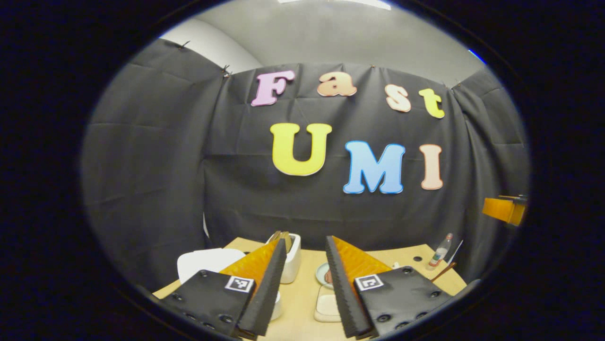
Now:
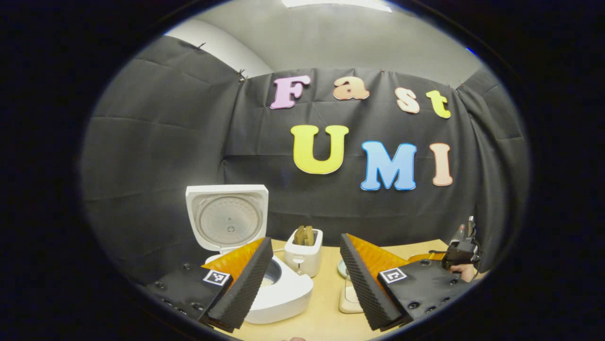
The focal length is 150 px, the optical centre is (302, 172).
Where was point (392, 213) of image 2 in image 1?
[376, 217]
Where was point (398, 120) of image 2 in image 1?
[386, 118]
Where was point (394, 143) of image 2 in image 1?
[381, 143]
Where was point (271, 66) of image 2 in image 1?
[261, 61]
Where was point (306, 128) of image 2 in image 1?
[287, 126]
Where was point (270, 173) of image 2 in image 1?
[250, 174]
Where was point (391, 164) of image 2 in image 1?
[376, 166]
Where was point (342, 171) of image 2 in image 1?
[324, 172]
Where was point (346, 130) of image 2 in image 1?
[329, 128]
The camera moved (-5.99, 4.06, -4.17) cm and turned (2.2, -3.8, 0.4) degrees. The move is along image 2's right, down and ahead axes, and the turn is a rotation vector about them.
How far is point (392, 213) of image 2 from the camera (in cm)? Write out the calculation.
Same point in image 1: (376, 217)
Lens distortion: too large to triangulate
Depth ≈ 76.1 cm
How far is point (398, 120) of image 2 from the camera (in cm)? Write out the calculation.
Same point in image 1: (386, 118)
Lens distortion: too large to triangulate
Depth ≈ 74.0 cm
